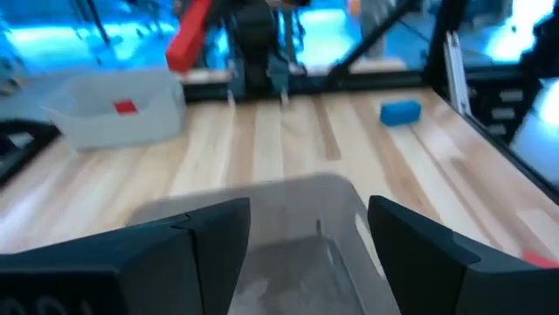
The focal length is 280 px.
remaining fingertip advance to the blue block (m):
0.37
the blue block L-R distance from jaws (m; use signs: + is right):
0.19
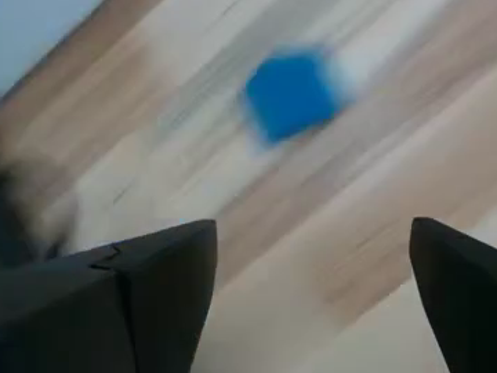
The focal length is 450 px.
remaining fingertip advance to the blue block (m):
0.10
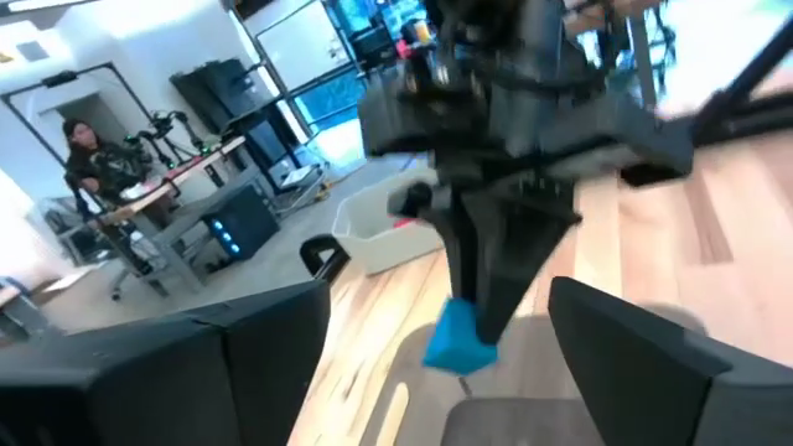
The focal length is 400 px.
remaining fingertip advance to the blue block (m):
0.07
